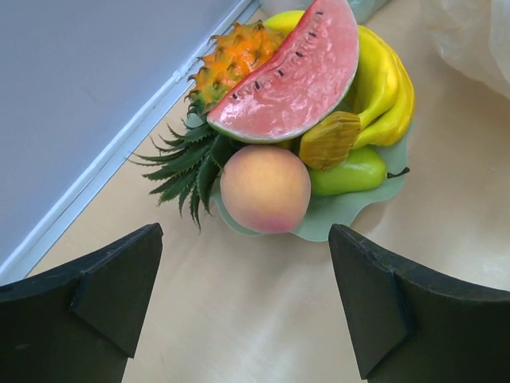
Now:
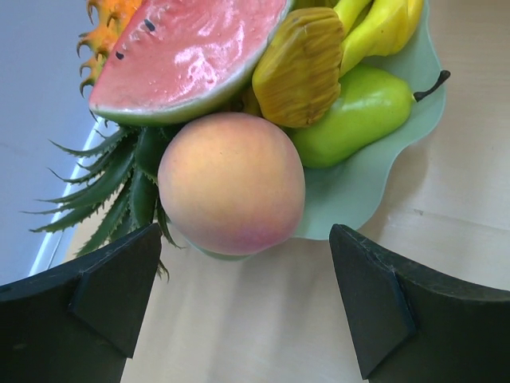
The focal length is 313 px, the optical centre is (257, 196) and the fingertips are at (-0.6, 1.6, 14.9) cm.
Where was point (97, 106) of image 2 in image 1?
[214, 121]
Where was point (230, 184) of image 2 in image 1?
[273, 190]
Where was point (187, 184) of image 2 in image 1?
[248, 182]
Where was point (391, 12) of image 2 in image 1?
[389, 127]
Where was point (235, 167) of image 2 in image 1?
[278, 181]
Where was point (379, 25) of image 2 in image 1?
[380, 132]
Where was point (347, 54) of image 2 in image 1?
[358, 140]
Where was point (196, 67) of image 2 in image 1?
[275, 120]
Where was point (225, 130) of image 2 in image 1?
[278, 159]
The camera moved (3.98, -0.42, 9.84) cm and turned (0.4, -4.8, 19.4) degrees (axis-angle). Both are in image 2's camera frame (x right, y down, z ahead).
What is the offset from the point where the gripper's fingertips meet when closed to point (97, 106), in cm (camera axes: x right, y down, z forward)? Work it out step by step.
In image 1: (214, 121)
Lens distortion: small
Without the rotation = (214, 121) rotated by (-0.4, 4.8, -19.4) degrees = (218, 138)
Shift in x = 218 - 97 = 121 px
Pixels from centre = 218 - 257 = -39 px
Depth = (focal length × move right - pixels from centre × move ahead) / shift = (313 × 3.98 - (-39) × 9.84) / 121 = (1245.74 - (-383.76)) / 121 = 1629.5 / 121 = 13.5 cm
Right of the camera = (x - centre x) × depth / focal length = (97 - 257) × 13.5 / 313 = -6.9 cm
Down from the camera = (y - centre y) × depth / focal length = (106 - 196) × 13.5 / 313 = -3.9 cm
Offset = (right, down, depth) - fingertips = (-6.9, -3.9, 13.5) - (-0.6, 1.6, 14.9) = (-6.3, -5.5, -1.4) cm
Between the fingers? no
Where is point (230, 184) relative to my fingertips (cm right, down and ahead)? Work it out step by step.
In image 1: (273, 190)
Lens distortion: small
Without the rotation = (273, 190) rotated by (-0.4, 4.8, -19.4) degrees = (296, 183)
Shift in x = 296 - 230 = 66 px
Pixels from centre = 296 - 257 = 39 px
Depth = (focal length × move right - pixels from centre × move ahead) / shift = (313 × 3.98 - 39 × 9.84) / 66 = (1245.74 - 383.76) / 66 = 861.98 / 66 = 13.1 cm
Right of the camera = (x - centre x) × depth / focal length = (230 - 257) × 13.1 / 313 = -1.1 cm
Down from the camera = (y - centre y) × depth / focal length = (184 - 196) × 13.1 / 313 = -0.5 cm
Offset = (right, down, depth) - fingertips = (-1.1, -0.5, 13.1) - (-0.6, 1.6, 14.9) = (-0.5, -2.1, -1.8) cm
Between the fingers? no
